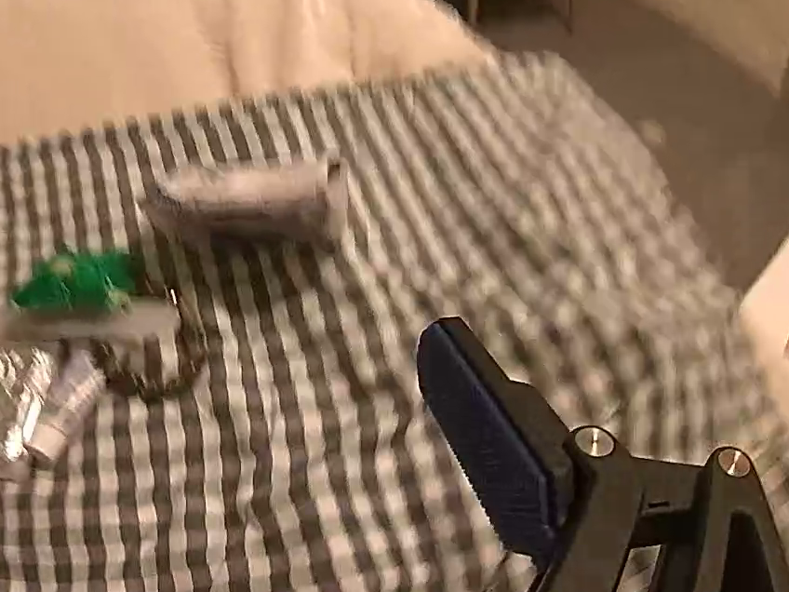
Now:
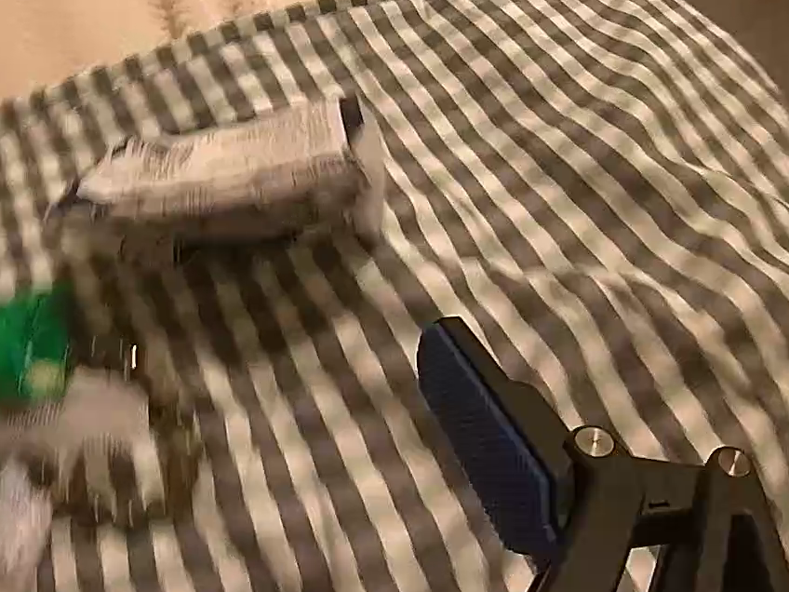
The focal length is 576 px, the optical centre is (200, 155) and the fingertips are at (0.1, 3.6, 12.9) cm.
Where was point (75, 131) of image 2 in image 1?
[155, 152]
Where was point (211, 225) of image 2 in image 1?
[236, 224]
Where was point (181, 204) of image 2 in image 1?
[221, 209]
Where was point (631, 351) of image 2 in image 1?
[481, 340]
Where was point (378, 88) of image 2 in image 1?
[365, 155]
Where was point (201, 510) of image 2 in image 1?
[198, 391]
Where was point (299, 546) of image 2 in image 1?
[253, 416]
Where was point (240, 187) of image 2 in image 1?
[256, 204]
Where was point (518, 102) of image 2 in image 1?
[456, 178]
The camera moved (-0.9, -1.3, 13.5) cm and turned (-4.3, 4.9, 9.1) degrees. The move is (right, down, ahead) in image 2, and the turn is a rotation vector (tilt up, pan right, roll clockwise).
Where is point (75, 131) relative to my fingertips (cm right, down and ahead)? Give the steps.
Same point in image 1: (155, 152)
Lens distortion: small
Corrected for the turn = (155, 152) rotated by (4.3, -4.9, -9.1) degrees = (102, 120)
Shift in x = 102 − 75 = 27 px
Pixels from centre = 102 − 200 = -98 px
Depth = (focal length × move right − pixels from centre × move ahead) / shift = (576 × (-0.9) − (-98) × 13.5) / 27 = (-518.4 − (-1323)) / 27 = 804.6 / 27 = 29.8 cm
Right of the camera = (x − centre x) × depth / focal length = (75 − 200) × 29.8 / 576 = -6.5 cm
Down from the camera = (y − centre y) × depth / focal length = (131 − 155) × 29.8 / 576 = -1.2 cm
Offset = (right, down, depth) − fingertips = (-6.5, -1.2, 29.8) − (0.1, 3.6, 12.9) = (-6.6, -4.8, 16.9) cm
Between the fingers? no
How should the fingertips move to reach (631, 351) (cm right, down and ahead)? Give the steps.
Same point in image 1: (481, 340)
Lens distortion: too large to triangulate
Depth ≈ 14.1 cm
Right of the camera ≈ 14.1 cm
Down from the camera ≈ 6.4 cm
Offset = (right, down, depth) − fingertips = (14.1, 6.4, 14.1) − (0.1, 3.6, 12.9) = (14.0, 2.8, 1.2) cm
Between the fingers? no
